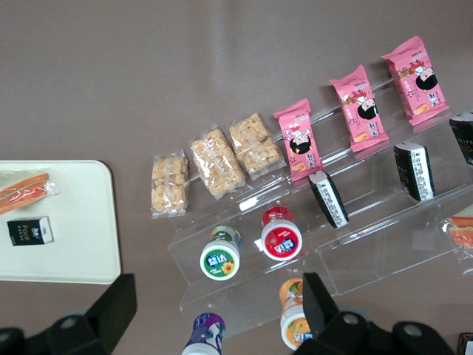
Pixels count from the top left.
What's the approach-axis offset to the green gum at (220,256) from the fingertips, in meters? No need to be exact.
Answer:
0.23 meters
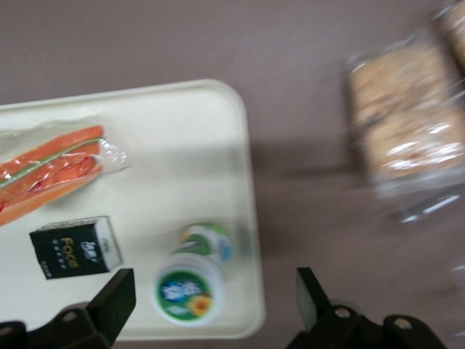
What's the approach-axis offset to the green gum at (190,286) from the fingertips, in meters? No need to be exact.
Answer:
0.02 meters
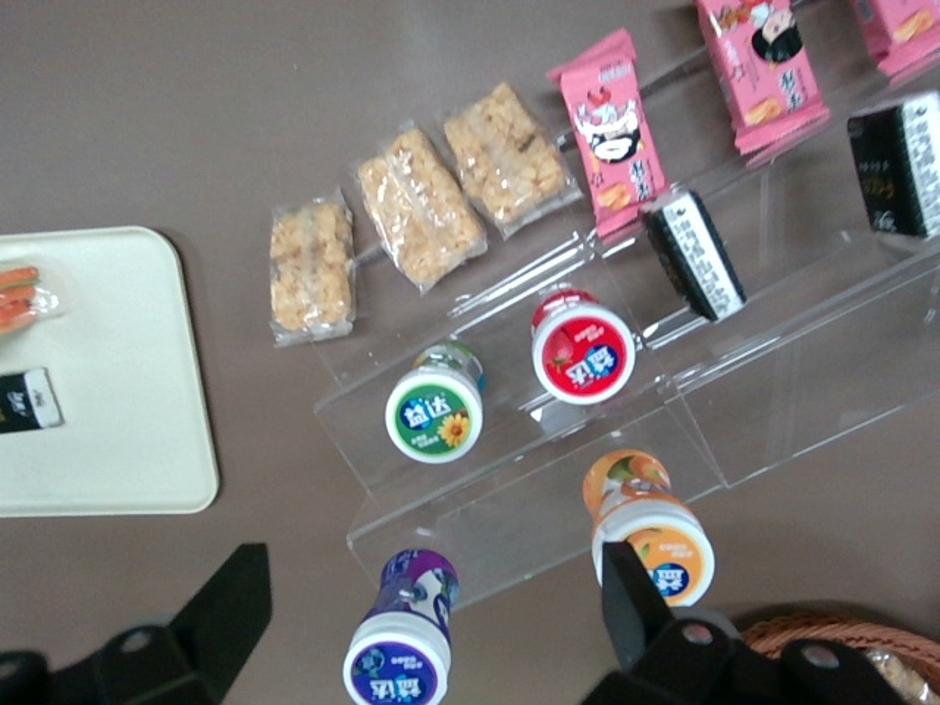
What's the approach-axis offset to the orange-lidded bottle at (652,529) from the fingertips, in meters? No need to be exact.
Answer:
0.10 meters
